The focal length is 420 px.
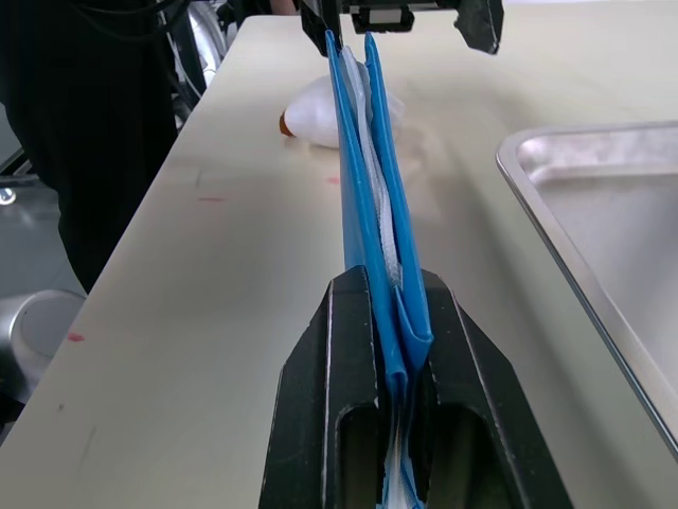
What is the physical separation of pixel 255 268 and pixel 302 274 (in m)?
0.03

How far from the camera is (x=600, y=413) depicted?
15.1 cm

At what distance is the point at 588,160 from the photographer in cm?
25.2

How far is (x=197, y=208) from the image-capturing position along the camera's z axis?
0.866ft

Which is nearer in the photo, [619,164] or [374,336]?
[374,336]

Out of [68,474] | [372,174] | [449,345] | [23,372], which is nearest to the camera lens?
[449,345]

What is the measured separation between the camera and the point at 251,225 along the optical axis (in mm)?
250

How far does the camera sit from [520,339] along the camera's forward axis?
17.7cm

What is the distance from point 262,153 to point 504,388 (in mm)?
282

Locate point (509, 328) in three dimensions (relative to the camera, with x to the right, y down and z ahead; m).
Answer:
(0.075, 0.034, 0.183)

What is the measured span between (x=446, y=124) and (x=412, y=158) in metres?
0.06

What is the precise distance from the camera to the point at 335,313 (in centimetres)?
7.1

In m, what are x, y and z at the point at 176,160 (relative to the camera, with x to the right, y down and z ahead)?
(-0.121, -0.067, 0.307)

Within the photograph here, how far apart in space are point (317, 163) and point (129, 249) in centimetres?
13.6

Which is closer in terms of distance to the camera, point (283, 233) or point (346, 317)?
point (346, 317)

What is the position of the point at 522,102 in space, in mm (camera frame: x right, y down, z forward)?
(161, -130, 362)

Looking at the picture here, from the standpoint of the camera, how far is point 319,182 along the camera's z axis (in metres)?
0.28

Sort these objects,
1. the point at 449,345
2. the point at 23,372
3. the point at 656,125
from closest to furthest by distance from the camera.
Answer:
1. the point at 449,345
2. the point at 656,125
3. the point at 23,372

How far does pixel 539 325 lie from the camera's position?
18.3 cm

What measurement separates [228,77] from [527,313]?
1.291 feet

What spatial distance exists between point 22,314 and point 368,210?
1.178 ft

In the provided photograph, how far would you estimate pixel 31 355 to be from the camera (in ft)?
1.05

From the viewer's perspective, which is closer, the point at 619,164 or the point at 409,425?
the point at 409,425
